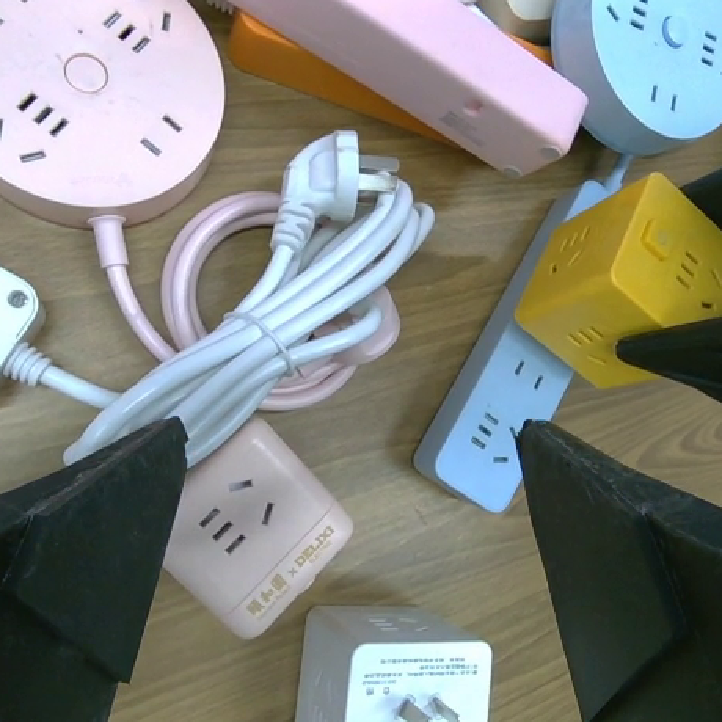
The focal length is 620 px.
Looking down the gripper's axis, the fingertips are behind the pink adapter at <77, 88> by 13.3 centimetres.
To line up with the pink adapter at <77, 88>, the gripper must shift left.
Compared with the fingertips, the white cube plug adapter at <383, 667> sits off to the side by 0.8 centimetres to the right.
